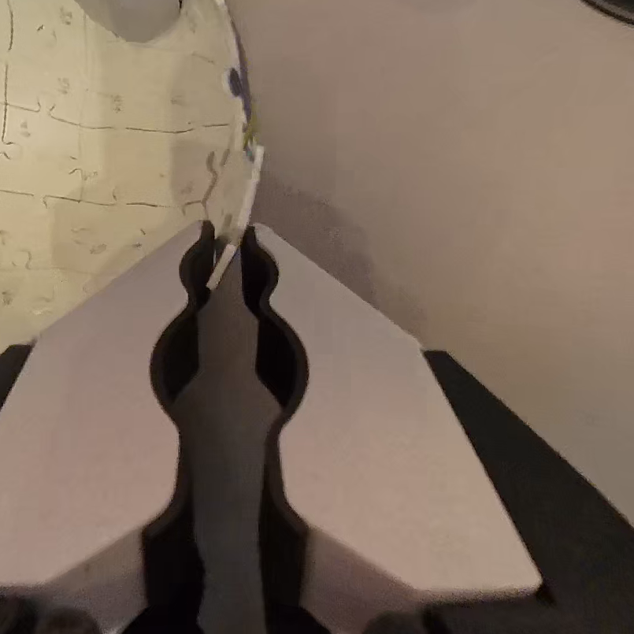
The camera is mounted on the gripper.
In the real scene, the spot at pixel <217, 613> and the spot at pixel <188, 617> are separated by 0.3 in, point to point.
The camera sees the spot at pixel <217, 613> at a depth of 6.1 in.
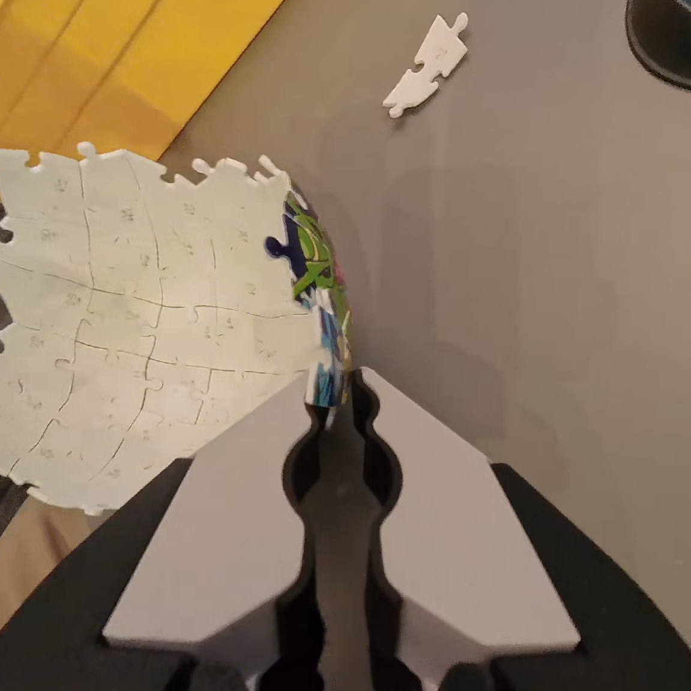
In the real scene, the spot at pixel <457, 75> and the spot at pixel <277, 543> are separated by 8.0 in, point to point.
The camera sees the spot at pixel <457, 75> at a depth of 8.4 in.
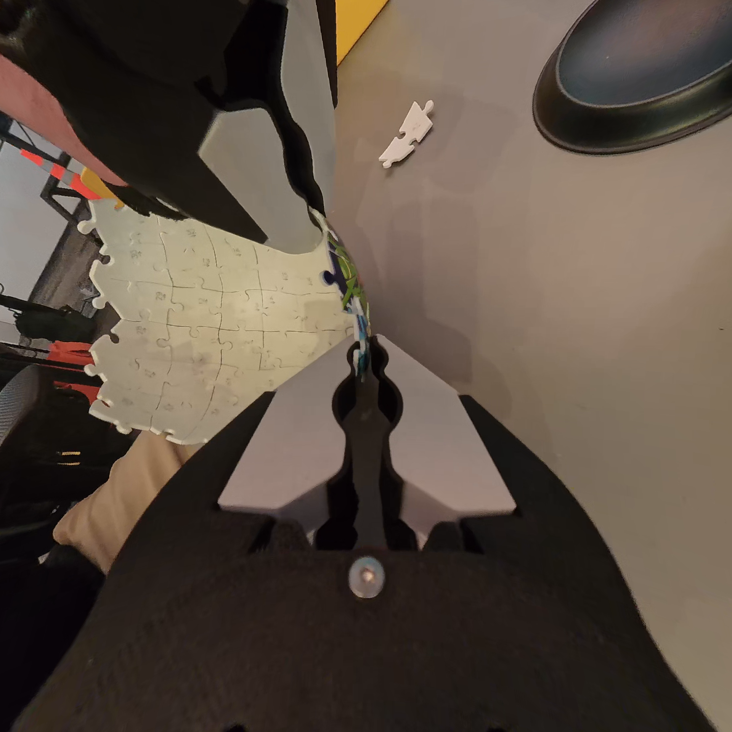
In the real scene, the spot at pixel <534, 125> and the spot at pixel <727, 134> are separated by 2.9 in, point to point.
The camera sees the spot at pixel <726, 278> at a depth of 4.1 in.
